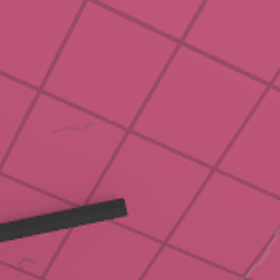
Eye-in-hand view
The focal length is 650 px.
**Question:** What distance separates the spot at 235,99 from the camera?
**Answer:** Roughly 0.173 metres

**Question:** Is the spot at 31,57 more distant from the camera than 0.092 metres? Write 1 for yes and 0 for no.
**Answer:** 1

**Question:** The spot at 118,278 — depth?
**Answer:** Roughly 0.189 metres

**Question:** I'm trying to figure out if the spot at 36,2 or the spot at 229,229 is closer to the camera. Which?
**Answer:** The spot at 36,2

**Question:** The spot at 239,133 and the spot at 235,99: distance?
**Answer:** Roughly 0.009 metres

**Question:** Quick check: how far is the spot at 31,57 from the spot at 263,46?
**Answer:** Roughly 0.056 metres

**Question:** How far does the camera sit from the spot at 263,46?
**Answer:** Roughly 0.168 metres

